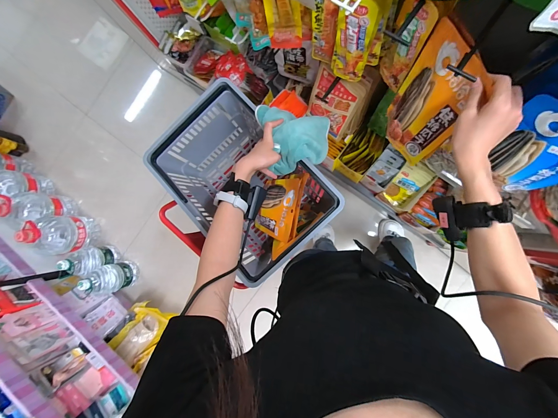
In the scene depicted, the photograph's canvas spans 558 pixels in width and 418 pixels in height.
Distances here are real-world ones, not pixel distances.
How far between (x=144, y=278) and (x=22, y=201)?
0.928 m

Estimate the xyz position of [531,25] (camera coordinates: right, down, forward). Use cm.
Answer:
(25.3, -18.4, 25.4)

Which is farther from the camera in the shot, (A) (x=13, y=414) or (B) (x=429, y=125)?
(A) (x=13, y=414)

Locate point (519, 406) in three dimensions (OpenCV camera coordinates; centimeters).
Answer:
(16.1, 13.2, 17.0)

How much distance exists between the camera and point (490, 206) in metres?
0.337

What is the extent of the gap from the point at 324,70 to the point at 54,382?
1.665m

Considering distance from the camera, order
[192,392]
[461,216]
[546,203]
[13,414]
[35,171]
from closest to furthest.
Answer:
1. [192,392]
2. [461,216]
3. [546,203]
4. [13,414]
5. [35,171]

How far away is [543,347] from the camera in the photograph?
0.783 ft

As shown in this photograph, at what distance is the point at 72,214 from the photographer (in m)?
1.676

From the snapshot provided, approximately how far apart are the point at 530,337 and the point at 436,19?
44.4 centimetres

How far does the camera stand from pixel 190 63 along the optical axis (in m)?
1.239

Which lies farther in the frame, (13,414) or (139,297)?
(139,297)

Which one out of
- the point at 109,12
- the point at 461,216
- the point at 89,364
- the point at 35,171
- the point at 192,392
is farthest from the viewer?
the point at 35,171

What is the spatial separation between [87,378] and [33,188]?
1.303 meters

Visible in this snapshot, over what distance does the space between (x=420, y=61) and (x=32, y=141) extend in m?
2.741

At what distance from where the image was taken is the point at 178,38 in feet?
4.128

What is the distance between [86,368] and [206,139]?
1281 mm

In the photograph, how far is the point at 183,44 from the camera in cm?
123.7

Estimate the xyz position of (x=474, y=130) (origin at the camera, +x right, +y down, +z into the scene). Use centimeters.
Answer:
(26.4, -10.6, 34.4)

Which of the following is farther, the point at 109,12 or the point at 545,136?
the point at 109,12

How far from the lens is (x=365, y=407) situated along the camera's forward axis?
0.594 ft

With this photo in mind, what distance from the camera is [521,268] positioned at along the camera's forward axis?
0.321 m

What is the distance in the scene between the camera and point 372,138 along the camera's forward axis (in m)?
0.954
